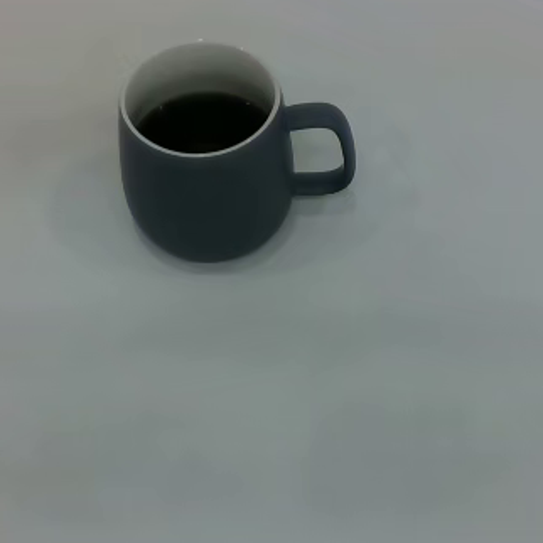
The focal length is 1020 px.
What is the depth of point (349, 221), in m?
0.598
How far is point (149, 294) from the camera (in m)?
0.573
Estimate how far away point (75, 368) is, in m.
0.549
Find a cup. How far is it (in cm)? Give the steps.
Position in the image: (204, 182)
Edge pixels: (159, 53), (280, 227)
Span in the image = sqrt((280 - 159)**2 + (227 - 53)**2) = 212 px
Physical span ~ 11.3 cm
Distance from the camera = focal length * physical span / span in the image = 1020 * 11.3 / 212 = 54.4 cm
